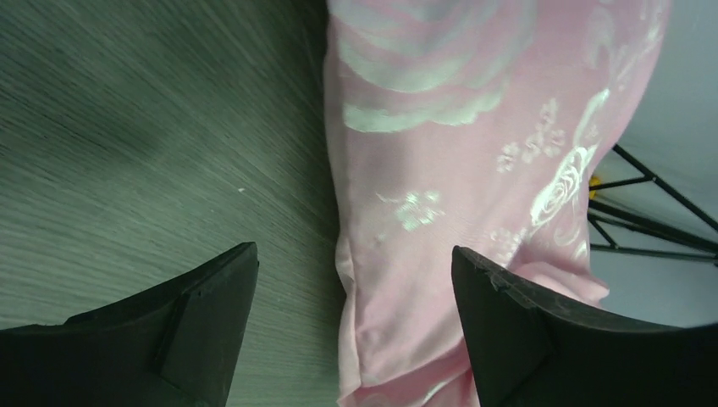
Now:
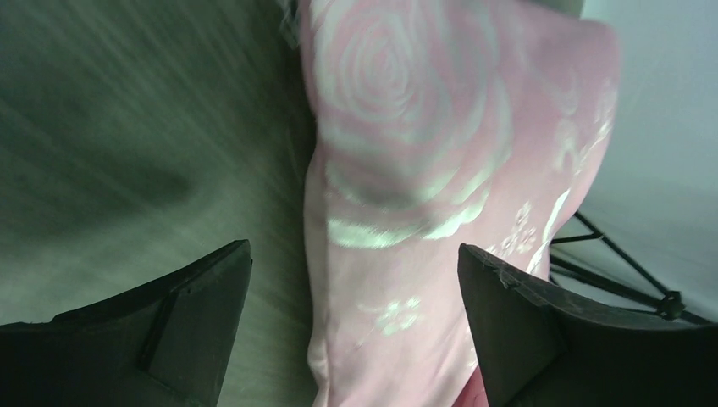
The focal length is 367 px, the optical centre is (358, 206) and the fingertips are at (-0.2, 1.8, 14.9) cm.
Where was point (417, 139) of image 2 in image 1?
[430, 16]
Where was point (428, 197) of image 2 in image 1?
[443, 79]
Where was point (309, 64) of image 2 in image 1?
out of view
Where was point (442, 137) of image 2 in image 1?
[457, 16]
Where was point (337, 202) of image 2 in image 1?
[350, 81]
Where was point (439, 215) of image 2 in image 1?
[455, 99]
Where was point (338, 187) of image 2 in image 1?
[350, 64]
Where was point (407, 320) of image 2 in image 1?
[428, 214]
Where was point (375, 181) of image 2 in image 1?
[385, 57]
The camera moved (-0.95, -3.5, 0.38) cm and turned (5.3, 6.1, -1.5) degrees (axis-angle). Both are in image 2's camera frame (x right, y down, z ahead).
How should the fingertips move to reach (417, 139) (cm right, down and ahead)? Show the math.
Same point in image 1: (430, 16)
Lens distortion: small
Without the rotation = (430, 16) rotated by (-5.3, -6.1, 1.5) degrees = (392, 61)
Shift in y = 61 - 139 = -78 px
Pixels from centre = 61 - 206 = -145 px
Depth = (focal length * move down - pixels from centre * move ahead) / shift = (367 * (-3.5) - (-145) * 0.38) / (-78) = (-1284.5 - (-55.1)) / (-78) = -1229.4 / (-78) = 15.8 cm
Right of the camera = (x - centre x) * depth / focal length = (417 - 358) * 15.8 / 367 = 2.5 cm
Down from the camera = (y - centre y) * depth / focal length = (139 - 206) * 15.8 / 367 = -2.9 cm
Offset = (right, down, depth) - fingertips = (2.5, -2.9, 15.8) - (-0.2, 1.8, 14.9) = (2.7, -4.7, 0.9) cm
If I closed now, would that point be between the fingertips? no
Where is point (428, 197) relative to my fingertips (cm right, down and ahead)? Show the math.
Same point in image 1: (443, 79)
Lens distortion: small
Without the rotation = (443, 79) rotated by (-5.3, -6.1, 1.5) degrees = (404, 120)
Shift in y = 120 - 197 = -77 px
Pixels from centre = 120 - 206 = -86 px
Depth = (focal length * move down - pixels from centre * move ahead) / shift = (367 * (-3.5) - (-86) * 0.38) / (-77) = (-1284.5 - (-32.68)) / (-77) = -1251.82 / (-77) = 16.3 cm
Right of the camera = (x - centre x) * depth / focal length = (428 - 358) * 16.3 / 367 = 3.1 cm
Down from the camera = (y - centre y) * depth / focal length = (197 - 206) * 16.3 / 367 = -0.4 cm
Offset = (right, down, depth) - fingertips = (3.1, -0.4, 16.3) - (-0.2, 1.8, 14.9) = (3.3, -2.2, 1.4) cm
If I closed now, would that point be between the fingertips? no
